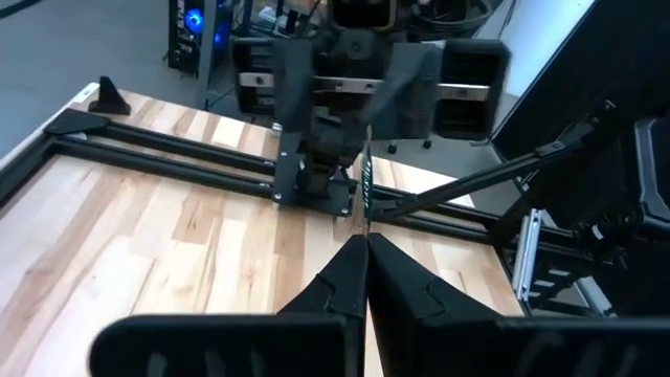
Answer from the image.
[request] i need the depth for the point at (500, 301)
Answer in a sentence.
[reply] I'd estimate 21.3 inches.
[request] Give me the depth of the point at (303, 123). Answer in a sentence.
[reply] It's about 7.6 inches away.
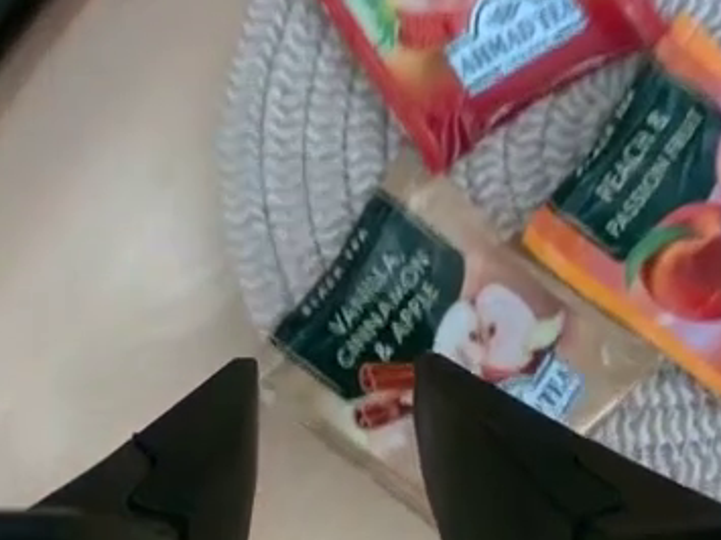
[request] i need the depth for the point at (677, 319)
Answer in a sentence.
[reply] I'd estimate 6.1 inches.
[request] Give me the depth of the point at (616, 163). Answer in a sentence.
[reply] It's about 6.0 inches away.
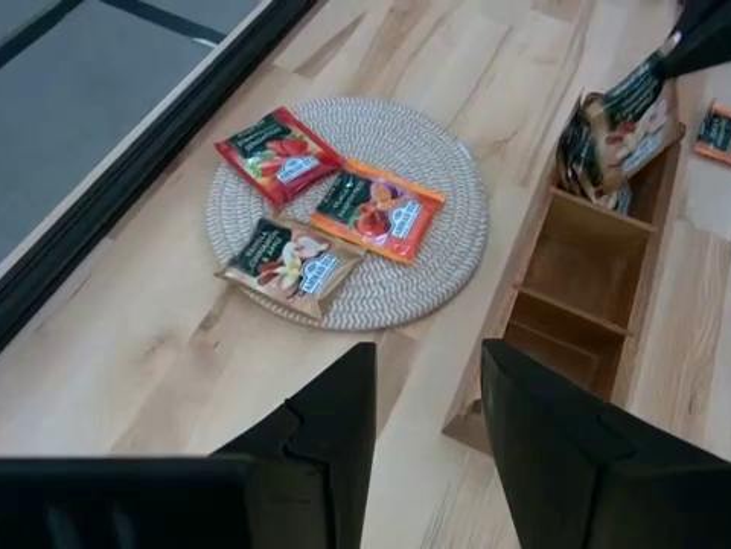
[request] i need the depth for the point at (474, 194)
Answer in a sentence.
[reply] I'd estimate 14.1 inches.
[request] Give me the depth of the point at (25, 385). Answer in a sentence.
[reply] It's about 11.6 inches away.
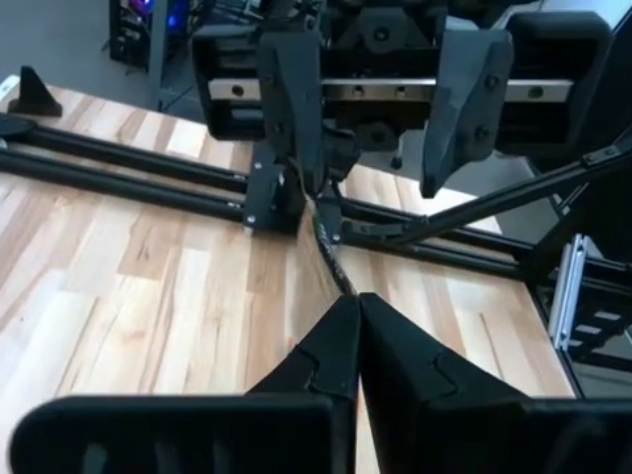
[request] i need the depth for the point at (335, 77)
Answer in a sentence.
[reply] I'd estimate 8.2 inches.
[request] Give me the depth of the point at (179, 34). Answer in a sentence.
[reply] It's about 78.2 inches away.
